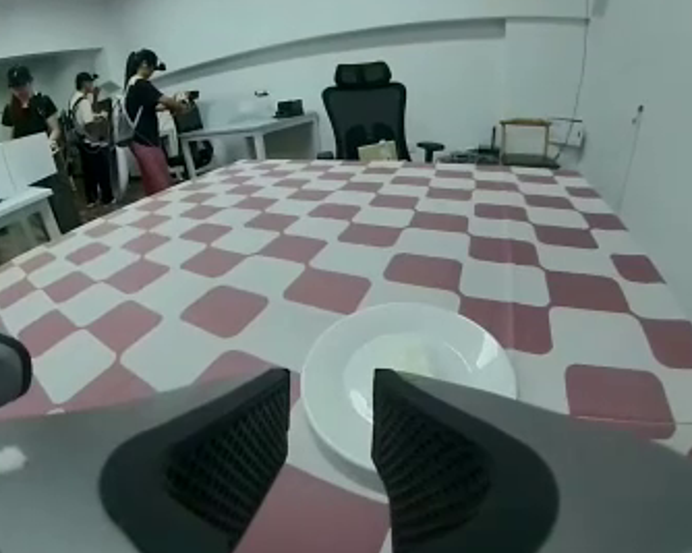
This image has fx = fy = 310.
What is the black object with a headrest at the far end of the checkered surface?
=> It is an office chair.
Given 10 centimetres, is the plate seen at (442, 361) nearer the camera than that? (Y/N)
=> N
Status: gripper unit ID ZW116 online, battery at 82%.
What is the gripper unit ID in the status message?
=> The gripper unit ID is ZW116.
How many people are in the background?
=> There are three people in the background.
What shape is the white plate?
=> The plate is round.
